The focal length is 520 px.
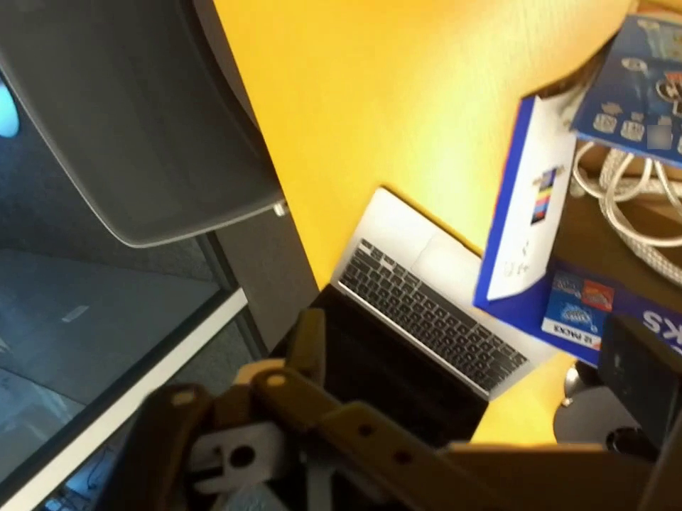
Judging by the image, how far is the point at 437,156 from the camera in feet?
1.931

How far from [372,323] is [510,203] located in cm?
48.6

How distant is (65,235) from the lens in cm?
336.6

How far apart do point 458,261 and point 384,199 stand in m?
0.121

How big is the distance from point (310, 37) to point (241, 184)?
24.5 cm

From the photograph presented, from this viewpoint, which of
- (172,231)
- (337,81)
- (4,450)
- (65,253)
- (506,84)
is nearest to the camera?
(506,84)

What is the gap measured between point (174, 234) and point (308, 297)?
177.3 cm

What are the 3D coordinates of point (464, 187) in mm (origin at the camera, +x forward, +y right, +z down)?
(592, 142, -78)

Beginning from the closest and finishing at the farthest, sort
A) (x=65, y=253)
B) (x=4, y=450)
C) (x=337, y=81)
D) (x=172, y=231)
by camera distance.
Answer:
(x=337, y=81) < (x=172, y=231) < (x=4, y=450) < (x=65, y=253)

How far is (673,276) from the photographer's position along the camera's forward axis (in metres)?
0.419

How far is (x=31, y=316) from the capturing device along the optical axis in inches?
117.36

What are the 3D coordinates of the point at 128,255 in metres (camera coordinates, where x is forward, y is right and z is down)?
(3.112, -1.236, 0.002)

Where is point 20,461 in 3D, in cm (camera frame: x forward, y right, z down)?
(210.7, -125.6, 81.1)

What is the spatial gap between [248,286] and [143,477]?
2642 mm

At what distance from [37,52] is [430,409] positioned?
2.174ft

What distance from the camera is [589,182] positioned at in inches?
18.70

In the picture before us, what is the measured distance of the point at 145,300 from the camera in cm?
287.1

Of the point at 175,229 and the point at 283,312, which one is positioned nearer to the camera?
the point at 175,229

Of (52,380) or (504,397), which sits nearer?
(504,397)

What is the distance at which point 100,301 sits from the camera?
2954mm

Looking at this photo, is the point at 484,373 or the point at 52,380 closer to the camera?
the point at 484,373

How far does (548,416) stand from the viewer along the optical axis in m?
0.716

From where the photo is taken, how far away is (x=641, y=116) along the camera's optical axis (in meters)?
0.270
